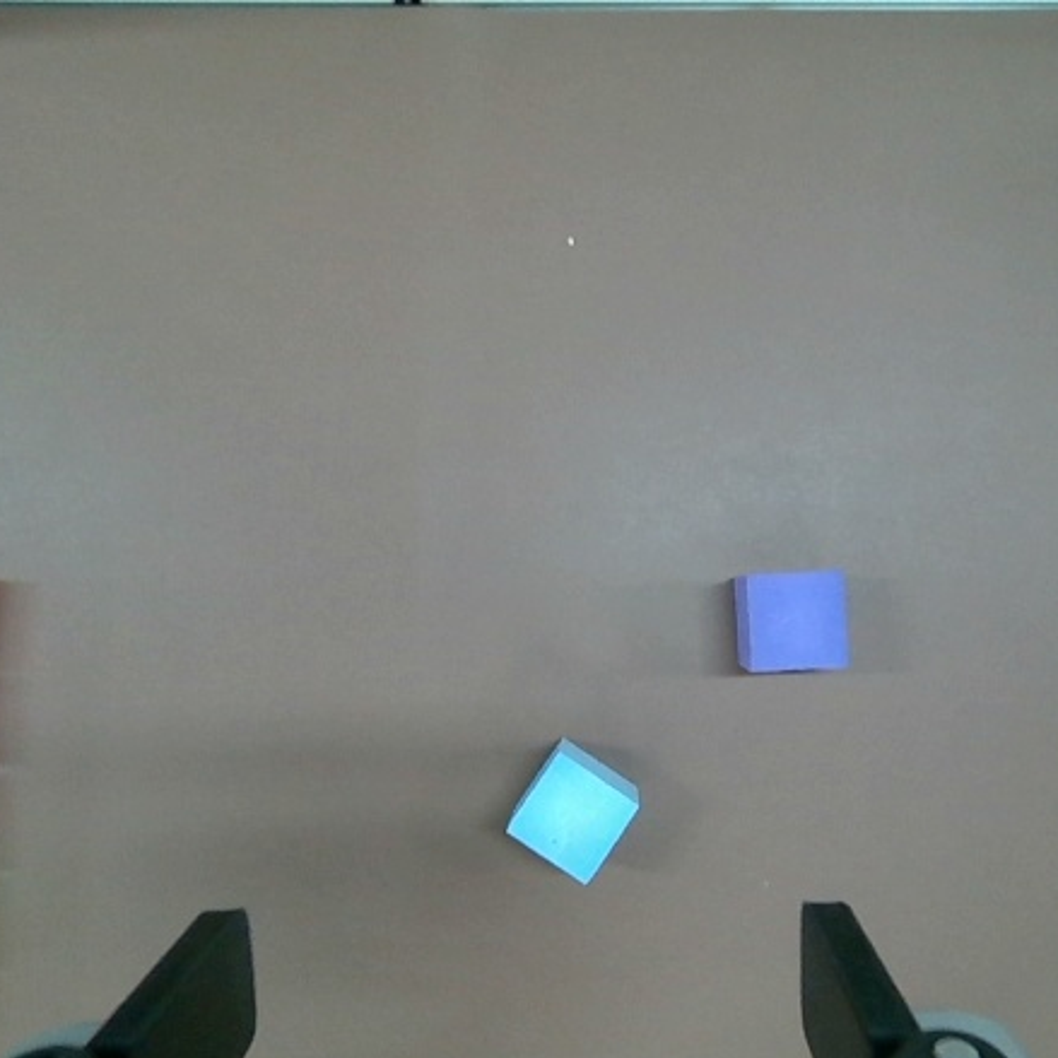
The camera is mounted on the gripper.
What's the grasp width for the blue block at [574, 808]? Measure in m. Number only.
0.061
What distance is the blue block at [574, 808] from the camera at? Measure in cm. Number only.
56.9
